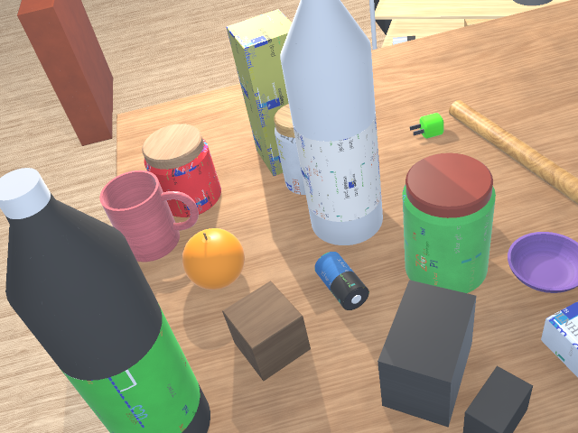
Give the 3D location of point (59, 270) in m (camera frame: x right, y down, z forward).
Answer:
(-0.147, 0.034, 0.384)

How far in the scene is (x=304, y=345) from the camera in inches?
23.85

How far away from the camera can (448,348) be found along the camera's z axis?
50.6 centimetres

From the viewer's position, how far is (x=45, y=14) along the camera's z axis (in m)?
1.76

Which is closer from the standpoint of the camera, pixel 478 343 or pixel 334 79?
pixel 334 79

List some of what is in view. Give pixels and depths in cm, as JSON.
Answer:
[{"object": "block", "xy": [267, 329], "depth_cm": 57.1}, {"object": "plug", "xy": [429, 125], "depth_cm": 81.0}]

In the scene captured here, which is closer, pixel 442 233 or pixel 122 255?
pixel 122 255

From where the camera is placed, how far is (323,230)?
2.323 ft

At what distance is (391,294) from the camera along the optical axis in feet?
2.13

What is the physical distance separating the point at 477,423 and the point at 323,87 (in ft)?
1.06

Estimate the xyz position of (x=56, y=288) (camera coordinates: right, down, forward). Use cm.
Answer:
(-14.9, 4.6, 38.6)

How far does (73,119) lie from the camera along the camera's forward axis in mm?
2007

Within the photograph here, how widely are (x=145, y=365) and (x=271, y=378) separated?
0.17m

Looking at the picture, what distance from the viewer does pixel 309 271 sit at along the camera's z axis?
0.69 meters

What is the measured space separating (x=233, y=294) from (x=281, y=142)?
192 mm

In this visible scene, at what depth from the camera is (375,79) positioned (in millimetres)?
955

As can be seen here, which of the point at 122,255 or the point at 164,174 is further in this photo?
the point at 164,174

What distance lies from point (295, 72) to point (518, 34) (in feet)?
1.91
